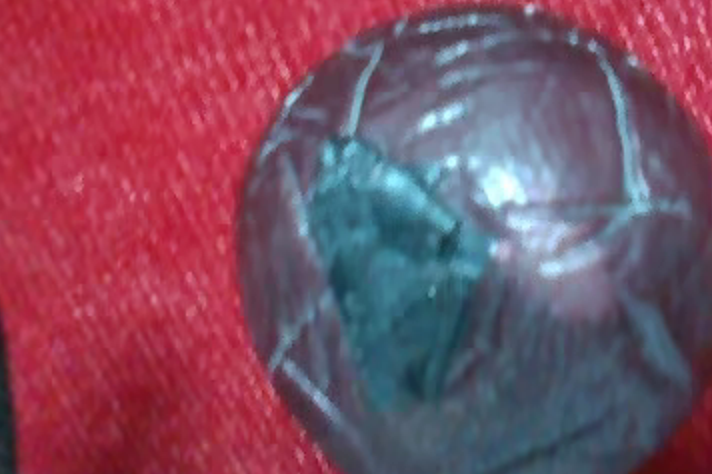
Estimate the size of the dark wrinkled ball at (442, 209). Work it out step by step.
Real size ≈ 5.5 cm
Endpoints: (320, 67), (651, 453)
Size in pixels = √((651 − 320)² + (453 − 67)²) = 508 px
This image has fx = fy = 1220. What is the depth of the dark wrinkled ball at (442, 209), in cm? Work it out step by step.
Depth = focal length × real size ÷ size in pixels = 1220 × 5.5 ÷ 508 = 13.2 cm
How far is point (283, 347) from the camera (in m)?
0.132
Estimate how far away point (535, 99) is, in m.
0.127
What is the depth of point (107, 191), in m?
0.178
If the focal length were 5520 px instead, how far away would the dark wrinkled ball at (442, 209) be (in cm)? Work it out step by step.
Depth = focal length × real size ÷ size in pixels = 5520 × 5.5 ÷ 508 = 59.8 cm
